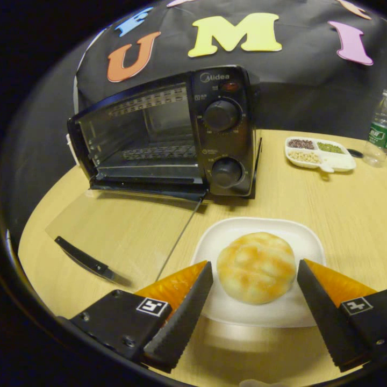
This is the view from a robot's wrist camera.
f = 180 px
Q: How far are the table at (381, 225) and the white plate at (230, 314) from each other? In inches, please. Tell me briefly.
A: The distance is about 10 inches.
Q: For this image, determine the depth of the table at (381, 225). In inches, please. Tell me briefly.
A: 5 inches or so.
Q: Does the gap between the lens and the white plate at (230, 314) exceed 3 inches? Return a boolean.
A: true
Q: How far would I have to move to get from the surface at (311, 250) to the surface at (150, 158) in a straight line? In inches, please. Tell me briefly.
A: Best guess: 14 inches.
